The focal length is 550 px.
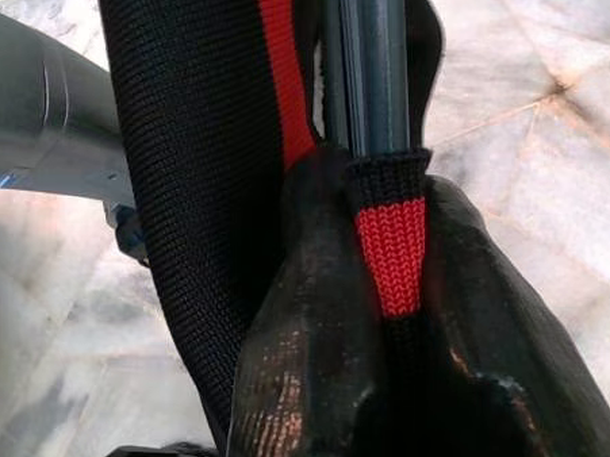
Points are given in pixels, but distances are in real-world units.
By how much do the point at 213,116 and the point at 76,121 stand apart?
10.57 inches

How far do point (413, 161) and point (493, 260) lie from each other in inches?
0.65

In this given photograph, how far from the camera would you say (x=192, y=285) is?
9.1 cm

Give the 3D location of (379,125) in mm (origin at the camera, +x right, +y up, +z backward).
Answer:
(11, 15, -78)

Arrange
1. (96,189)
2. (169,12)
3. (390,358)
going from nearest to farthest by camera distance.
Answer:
(390,358) < (169,12) < (96,189)

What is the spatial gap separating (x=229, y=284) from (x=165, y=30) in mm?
41

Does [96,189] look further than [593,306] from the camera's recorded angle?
No

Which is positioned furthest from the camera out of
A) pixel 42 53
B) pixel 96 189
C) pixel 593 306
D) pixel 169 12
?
pixel 593 306

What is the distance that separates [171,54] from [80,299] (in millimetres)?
826

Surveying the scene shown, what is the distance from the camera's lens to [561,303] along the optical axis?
2.312 feet

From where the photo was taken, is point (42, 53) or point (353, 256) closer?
point (353, 256)

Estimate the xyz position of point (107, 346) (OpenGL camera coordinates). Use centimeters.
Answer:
(-28.8, -17.3, -79.7)

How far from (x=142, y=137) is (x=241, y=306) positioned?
32 mm

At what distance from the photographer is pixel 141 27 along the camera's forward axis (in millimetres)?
84

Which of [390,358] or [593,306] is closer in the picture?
[390,358]

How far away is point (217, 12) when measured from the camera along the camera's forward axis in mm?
83

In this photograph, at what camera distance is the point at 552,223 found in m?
0.743

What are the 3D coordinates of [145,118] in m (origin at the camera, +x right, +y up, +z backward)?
(-0.026, 0.018, -0.088)

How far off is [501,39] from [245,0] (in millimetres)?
883

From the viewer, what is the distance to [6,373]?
0.819 metres

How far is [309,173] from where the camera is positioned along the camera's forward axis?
0.087 meters

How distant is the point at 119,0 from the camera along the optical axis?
0.277 feet

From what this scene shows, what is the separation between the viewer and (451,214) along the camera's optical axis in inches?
2.78
